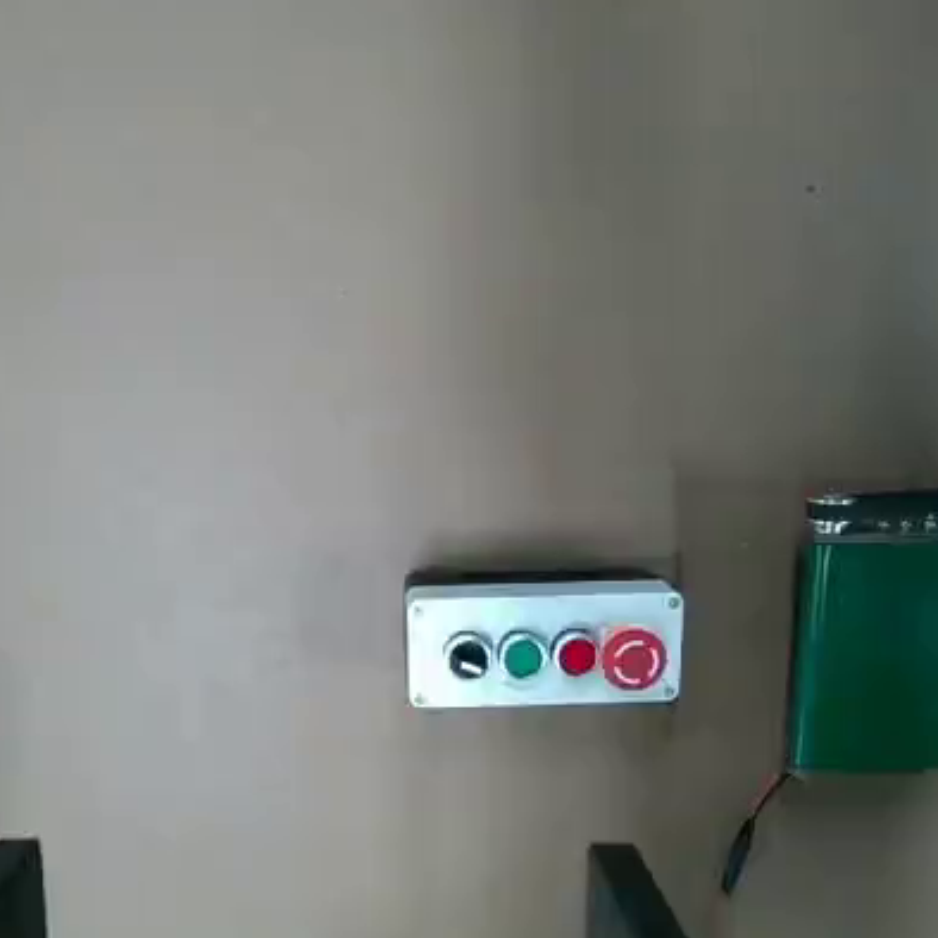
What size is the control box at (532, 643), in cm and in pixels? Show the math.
Actual span ≈ 16.9 cm
Endpoints: (408, 646), (682, 640)
Span in the image = sqrt((682 - 408)^2 + (646 - 640)^2) = 274 px
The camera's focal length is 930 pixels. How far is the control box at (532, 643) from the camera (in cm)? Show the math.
Depth = focal length * actual span / span in the image = 930 * 16.9 / 274 = 57.4 cm
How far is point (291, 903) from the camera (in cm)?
68.8
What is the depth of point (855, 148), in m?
0.57
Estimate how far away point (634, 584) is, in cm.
58.0
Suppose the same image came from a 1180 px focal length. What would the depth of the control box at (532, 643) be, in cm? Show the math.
Depth = focal length * actual span / span in the image = 1180 * 16.9 / 274 = 72.8 cm
